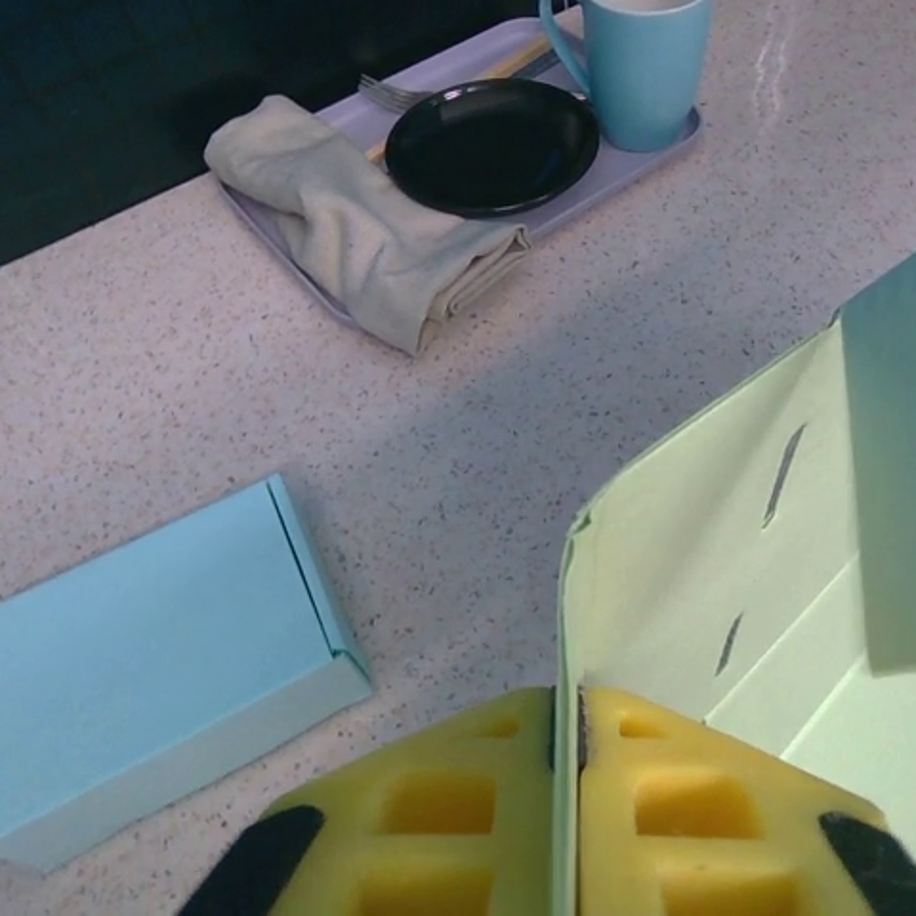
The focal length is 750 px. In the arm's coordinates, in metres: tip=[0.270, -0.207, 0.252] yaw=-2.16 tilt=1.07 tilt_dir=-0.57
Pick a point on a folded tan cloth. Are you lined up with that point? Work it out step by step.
Folded tan cloth: at (359, 210)
Spot straight below the gripper: (588, 884)
Offset right in the picture ~ -0.133 m
Offset up in the picture ~ 0.343 m
Picture right, in the arm's axes = (cos(yaw), sin(yaw)) = (cos(-2.16), sin(-2.16)) = (-0.556, -0.831)
Picture up, in the arm's axes = (-sin(yaw), cos(yaw)) = (0.831, -0.556)
Move = offset right * picture right + offset up * picture up = -0.133 * (-0.556, -0.831) + 0.343 * (0.831, -0.556) = (0.359, -0.080) m
Goal = tip + move = (0.270, -0.207) + (0.359, -0.080) = (0.629, -0.287) m
Length of the move = sqrt(0.359**2 + (-0.080)**2) = 0.368 m
Lined up (within 0.02 m)? 0.368 >= 0.02, so no
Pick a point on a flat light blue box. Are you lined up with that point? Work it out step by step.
Flat light blue box: at (140, 678)
Spot straight below the gripper: (588, 884)
Offset right in the picture ~ -0.184 m
Offset up in the picture ~ 0.068 m
Picture right, in the arm's axes = (cos(yaw), sin(yaw)) = (cos(-2.16), sin(-2.16)) = (-0.556, -0.831)
Picture up, in the arm's axes = (-sin(yaw), cos(yaw)) = (0.831, -0.556)
Move = offset right * picture right + offset up * picture up = -0.184 * (-0.556, -0.831) + 0.068 * (0.831, -0.556) = (0.159, 0.115) m
Goal = tip + move = (0.270, -0.207) + (0.159, 0.115) = (0.429, -0.092) m
Length of the move = sqrt(0.159**2 + 0.115**2) = 0.196 m
Lined up (within 0.02 m)? 0.196 >= 0.02, so no
